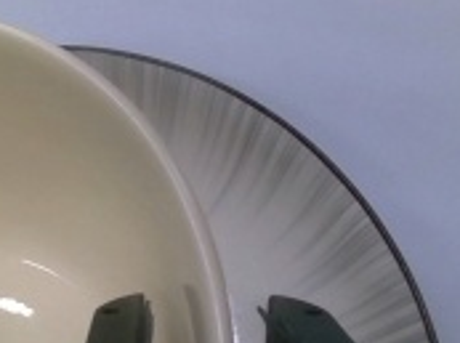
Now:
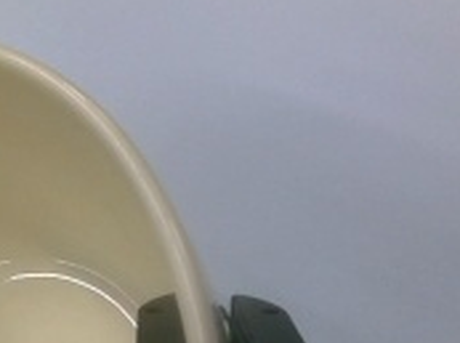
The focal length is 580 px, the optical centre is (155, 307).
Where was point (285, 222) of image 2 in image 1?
out of view
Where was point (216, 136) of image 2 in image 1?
out of view
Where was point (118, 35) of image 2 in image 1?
out of view
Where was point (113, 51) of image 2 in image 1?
out of view
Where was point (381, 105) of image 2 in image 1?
out of view
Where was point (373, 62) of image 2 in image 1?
out of view
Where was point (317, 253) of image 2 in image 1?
out of view
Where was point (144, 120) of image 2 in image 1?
out of view
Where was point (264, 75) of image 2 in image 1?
out of view
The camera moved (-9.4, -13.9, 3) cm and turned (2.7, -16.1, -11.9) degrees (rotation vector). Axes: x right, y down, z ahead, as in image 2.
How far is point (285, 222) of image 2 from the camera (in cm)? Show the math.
Same point in image 1: out of view, so can't triangulate
Depth by eye ~ 22.0 cm
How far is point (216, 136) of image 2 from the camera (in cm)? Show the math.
Same point in image 1: out of view, so can't triangulate
Depth by eye ~ 24.4 cm
